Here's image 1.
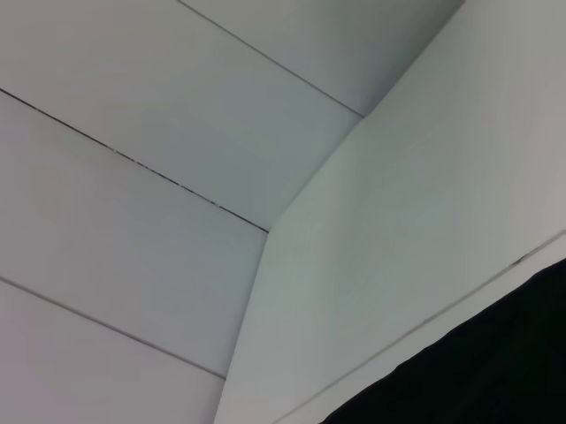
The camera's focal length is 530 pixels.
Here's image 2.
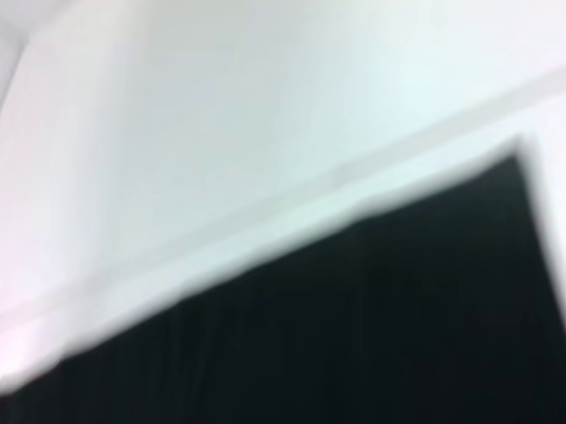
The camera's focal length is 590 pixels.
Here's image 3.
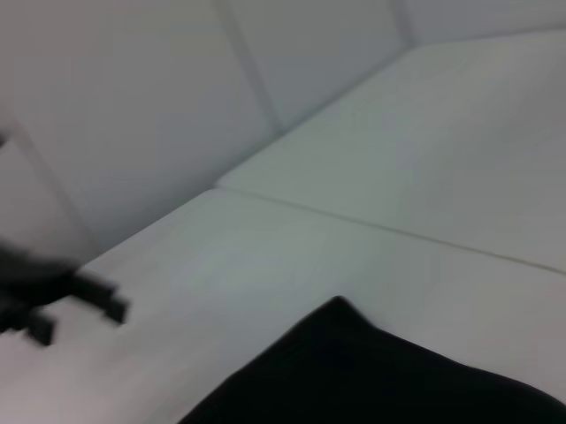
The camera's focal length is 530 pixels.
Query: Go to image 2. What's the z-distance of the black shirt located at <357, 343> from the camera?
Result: around 34.9 cm
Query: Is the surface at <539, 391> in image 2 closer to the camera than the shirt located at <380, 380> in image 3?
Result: yes
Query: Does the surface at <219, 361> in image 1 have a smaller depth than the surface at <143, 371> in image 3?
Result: no
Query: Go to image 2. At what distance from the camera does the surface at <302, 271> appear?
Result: around 40.3 cm
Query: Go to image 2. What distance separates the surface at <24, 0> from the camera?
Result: around 108.1 cm
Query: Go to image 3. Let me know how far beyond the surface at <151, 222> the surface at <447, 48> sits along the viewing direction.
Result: around 19.1 cm
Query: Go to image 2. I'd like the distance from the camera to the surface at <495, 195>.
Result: around 33.2 cm
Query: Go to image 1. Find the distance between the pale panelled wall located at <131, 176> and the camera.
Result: around 121.2 cm
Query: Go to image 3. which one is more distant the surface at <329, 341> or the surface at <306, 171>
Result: the surface at <306, 171>
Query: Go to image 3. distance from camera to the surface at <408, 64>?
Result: around 110.3 cm
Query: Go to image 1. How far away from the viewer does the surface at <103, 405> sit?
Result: around 90.8 cm
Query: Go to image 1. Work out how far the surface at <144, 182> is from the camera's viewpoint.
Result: around 121.9 cm
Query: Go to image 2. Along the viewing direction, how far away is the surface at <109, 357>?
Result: around 50.3 cm
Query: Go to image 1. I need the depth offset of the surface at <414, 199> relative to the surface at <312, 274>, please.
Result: around -20.8 cm
